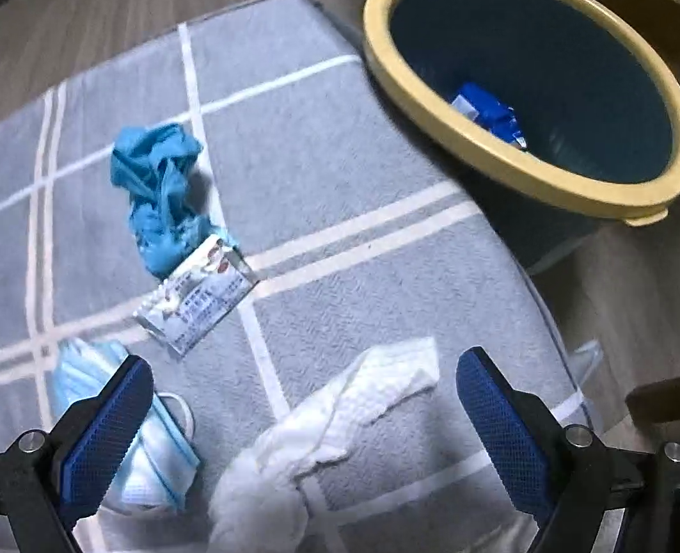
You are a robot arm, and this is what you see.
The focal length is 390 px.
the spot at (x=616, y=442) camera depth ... 36 centimetres
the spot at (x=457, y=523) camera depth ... 14 centimetres
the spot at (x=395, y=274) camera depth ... 19 centimetres
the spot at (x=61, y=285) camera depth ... 19 centimetres
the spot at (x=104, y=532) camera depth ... 14 centimetres
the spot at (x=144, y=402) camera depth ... 10 centimetres
